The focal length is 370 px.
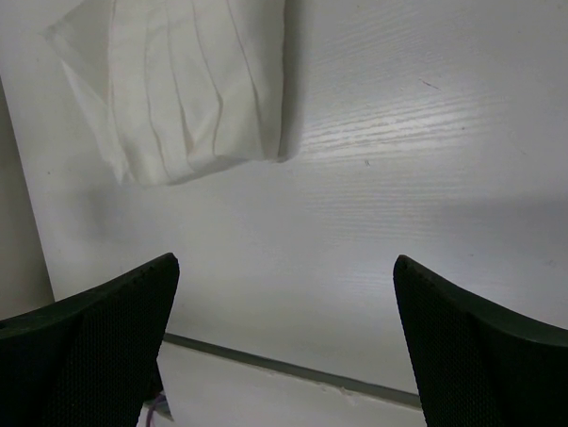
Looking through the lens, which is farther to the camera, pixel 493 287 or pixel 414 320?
pixel 493 287

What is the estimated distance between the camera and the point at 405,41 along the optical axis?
0.836 feet

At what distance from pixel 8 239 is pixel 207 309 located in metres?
0.520

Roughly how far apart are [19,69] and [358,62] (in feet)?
2.023

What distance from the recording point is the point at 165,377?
20.67 inches

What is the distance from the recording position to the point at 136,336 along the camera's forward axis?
0.112 metres

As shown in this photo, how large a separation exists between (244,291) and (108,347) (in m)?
0.310

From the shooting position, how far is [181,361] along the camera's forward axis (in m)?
0.493

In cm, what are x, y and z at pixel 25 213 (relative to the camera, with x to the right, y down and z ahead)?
(-51.0, 0.0, 74.5)

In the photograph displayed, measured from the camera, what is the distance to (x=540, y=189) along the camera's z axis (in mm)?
223

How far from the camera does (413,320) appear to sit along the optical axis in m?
0.119

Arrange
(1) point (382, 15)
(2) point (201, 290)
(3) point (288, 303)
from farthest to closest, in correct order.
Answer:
(2) point (201, 290), (3) point (288, 303), (1) point (382, 15)

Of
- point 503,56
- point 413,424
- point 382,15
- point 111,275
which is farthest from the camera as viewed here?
point 111,275

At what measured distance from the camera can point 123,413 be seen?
105 mm

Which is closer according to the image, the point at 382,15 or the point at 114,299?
the point at 114,299

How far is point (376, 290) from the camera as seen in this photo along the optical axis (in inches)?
12.05

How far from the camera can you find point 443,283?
0.109 m

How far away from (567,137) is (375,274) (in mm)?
163

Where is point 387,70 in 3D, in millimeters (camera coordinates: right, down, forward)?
(76, -105, 266)

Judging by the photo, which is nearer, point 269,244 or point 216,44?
point 216,44

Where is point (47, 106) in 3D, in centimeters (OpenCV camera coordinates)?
(-37.1, -16.9, 59.0)

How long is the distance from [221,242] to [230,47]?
0.200 metres

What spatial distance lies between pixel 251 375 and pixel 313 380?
82mm
